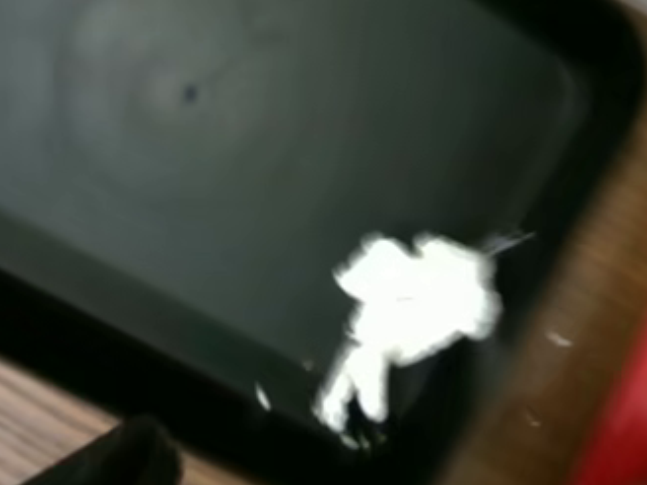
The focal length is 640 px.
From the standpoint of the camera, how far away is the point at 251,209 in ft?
0.747

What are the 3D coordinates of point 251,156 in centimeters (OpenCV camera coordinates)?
(-2.4, -3.0, 22.6)

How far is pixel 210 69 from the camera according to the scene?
22.4cm

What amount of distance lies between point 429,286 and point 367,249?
0.086ft

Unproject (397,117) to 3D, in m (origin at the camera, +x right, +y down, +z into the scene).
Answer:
(0.027, -0.044, 0.225)

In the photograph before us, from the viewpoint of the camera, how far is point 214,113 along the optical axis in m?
0.225

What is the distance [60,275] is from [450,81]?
0.149 meters

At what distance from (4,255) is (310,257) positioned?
0.100m

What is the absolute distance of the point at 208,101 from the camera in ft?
0.737

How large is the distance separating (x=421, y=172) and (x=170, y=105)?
88mm

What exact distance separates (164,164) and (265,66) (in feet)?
0.156

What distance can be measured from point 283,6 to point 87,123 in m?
0.076

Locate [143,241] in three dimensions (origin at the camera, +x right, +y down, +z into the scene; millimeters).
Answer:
(-59, -1, 230)

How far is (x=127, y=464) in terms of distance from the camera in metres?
0.089

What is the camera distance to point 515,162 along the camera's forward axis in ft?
0.745

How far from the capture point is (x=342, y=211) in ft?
0.747

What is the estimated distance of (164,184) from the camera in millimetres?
227

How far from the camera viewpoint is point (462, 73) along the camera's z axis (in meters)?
0.224
